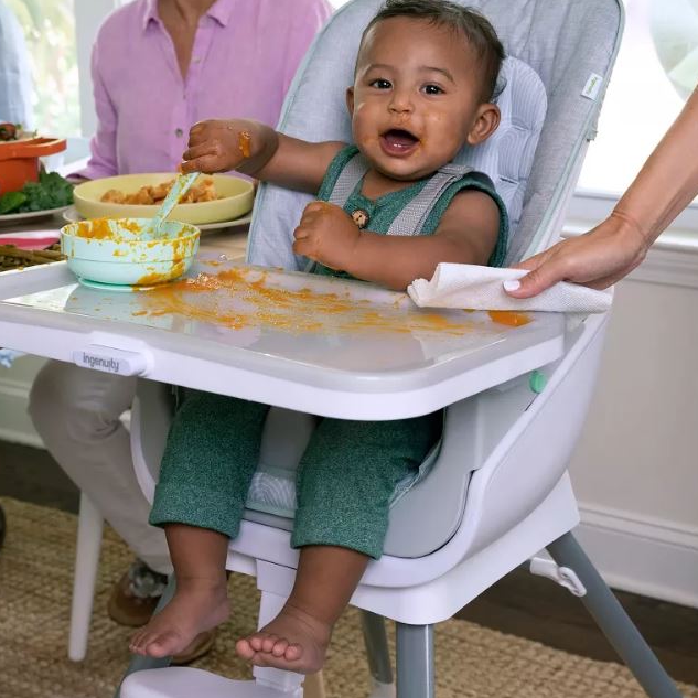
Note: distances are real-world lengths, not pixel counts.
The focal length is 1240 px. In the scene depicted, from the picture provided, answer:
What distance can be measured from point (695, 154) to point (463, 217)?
29 cm

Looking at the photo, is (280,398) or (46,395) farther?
(46,395)

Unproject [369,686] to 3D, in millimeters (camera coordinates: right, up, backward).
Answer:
(32, -519, -1900)

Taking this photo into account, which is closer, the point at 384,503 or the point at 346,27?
the point at 384,503

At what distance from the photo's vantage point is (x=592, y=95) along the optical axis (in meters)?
1.32

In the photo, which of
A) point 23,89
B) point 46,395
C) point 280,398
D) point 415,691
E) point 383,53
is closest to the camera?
point 280,398

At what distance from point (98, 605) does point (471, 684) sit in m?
0.69

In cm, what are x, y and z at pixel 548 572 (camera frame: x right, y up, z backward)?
(21, -24, -132)

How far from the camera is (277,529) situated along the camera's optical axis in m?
1.23

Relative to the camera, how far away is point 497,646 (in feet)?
6.65

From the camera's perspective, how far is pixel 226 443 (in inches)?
49.3

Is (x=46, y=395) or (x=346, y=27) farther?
(x=46, y=395)

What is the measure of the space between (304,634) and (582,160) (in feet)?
1.88

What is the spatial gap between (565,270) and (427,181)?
1.31 ft

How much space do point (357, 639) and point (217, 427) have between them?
0.91 m

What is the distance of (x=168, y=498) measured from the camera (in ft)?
4.07

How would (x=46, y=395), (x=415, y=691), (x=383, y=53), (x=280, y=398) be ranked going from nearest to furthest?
1. (x=280, y=398)
2. (x=415, y=691)
3. (x=383, y=53)
4. (x=46, y=395)

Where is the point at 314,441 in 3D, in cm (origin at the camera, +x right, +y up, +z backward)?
(-3, -9, -125)

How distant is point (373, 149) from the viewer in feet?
4.63

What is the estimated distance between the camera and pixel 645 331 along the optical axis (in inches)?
84.2

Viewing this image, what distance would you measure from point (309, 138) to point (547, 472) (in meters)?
0.52

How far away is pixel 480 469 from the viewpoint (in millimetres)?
1139

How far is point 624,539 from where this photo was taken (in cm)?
223
